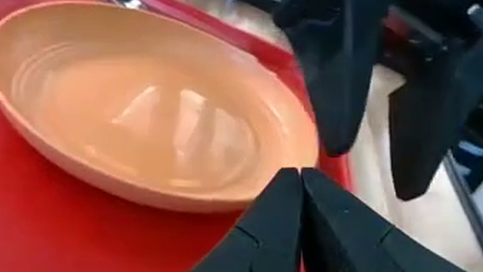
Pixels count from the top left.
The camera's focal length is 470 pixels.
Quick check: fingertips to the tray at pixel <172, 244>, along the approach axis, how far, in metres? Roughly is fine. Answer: 0.12 m
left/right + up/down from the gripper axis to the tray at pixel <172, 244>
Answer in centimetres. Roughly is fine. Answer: 6 cm left, 11 cm down
